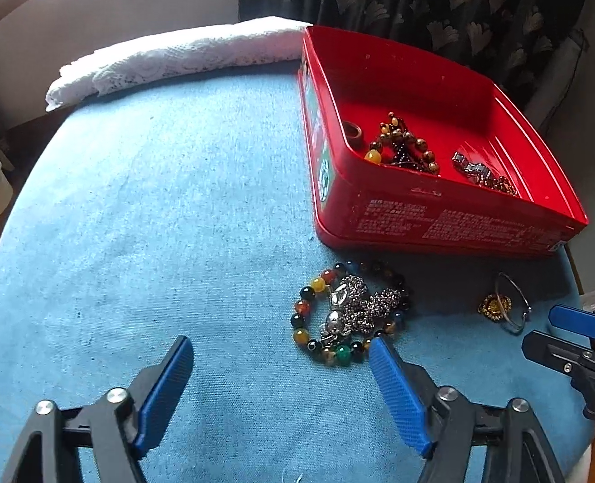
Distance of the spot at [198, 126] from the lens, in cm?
21.2 cm
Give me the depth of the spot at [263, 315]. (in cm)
13.9 cm
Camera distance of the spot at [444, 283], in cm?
16.5 cm
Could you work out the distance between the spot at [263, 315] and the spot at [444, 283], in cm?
11.9 cm
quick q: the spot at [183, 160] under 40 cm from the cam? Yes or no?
yes
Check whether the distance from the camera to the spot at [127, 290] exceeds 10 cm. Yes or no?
yes
